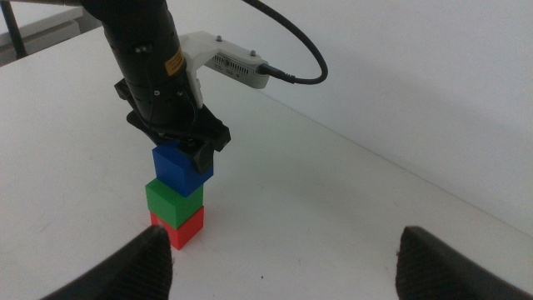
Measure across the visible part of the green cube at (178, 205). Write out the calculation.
Actual span ≈ 6.5 cm
Opposite edges: (148, 201), (199, 208)
Span in pixels = √((199 − 148)² + (208 − 201)²) = 51 px
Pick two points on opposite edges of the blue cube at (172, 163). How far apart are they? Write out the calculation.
Actual span ≈ 7.2 cm
Opposite edges: (153, 149), (201, 185)
Span in pixels = √((201 − 153)² + (185 − 149)²) = 60 px
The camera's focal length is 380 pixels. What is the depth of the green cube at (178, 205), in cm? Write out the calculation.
Depth = focal length × actual span ÷ span in pixels = 380 × 6.5 ÷ 51 = 48.4 cm
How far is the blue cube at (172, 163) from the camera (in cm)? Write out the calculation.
Depth = focal length × actual span ÷ span in pixels = 380 × 7.2 ÷ 60 = 45.6 cm
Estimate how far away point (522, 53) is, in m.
0.504
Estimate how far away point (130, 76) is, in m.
0.309
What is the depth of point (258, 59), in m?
0.384
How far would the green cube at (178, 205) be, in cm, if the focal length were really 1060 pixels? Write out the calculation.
Depth = focal length × actual span ÷ span in pixels = 1060 × 6.5 ÷ 51 = 135.1 cm
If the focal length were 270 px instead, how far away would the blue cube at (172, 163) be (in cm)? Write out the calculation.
Depth = focal length × actual span ÷ span in pixels = 270 × 7.2 ÷ 60 = 32.4 cm
